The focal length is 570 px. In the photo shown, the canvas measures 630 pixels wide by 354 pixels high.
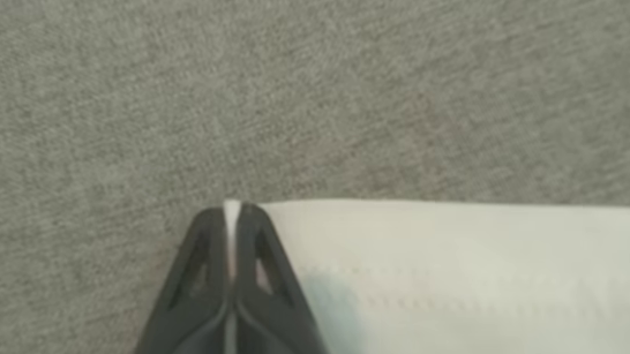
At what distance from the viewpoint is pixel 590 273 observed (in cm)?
9.7

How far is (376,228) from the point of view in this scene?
9.6 cm

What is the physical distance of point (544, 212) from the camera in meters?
0.100

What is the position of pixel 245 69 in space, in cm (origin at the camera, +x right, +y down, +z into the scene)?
(-1.3, -2.0, 10.4)

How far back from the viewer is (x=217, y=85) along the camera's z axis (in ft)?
0.336

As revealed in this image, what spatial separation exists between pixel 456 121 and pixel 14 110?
0.264 feet

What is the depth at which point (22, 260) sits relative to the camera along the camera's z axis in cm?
9.0

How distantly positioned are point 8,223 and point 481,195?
0.268ft

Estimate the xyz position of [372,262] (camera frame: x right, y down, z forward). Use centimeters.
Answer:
(0.9, 1.4, 9.4)

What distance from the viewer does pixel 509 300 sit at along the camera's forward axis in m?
0.095

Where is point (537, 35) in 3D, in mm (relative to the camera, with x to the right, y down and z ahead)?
(39, -25, 109)

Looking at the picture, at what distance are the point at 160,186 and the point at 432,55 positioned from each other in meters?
0.054

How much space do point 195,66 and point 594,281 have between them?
2.99 inches

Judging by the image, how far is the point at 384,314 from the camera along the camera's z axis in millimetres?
92

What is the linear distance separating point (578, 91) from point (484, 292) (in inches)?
1.57

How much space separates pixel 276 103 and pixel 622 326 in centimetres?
6.6

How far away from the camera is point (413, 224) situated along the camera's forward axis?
97 mm

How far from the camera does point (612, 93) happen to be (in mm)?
107
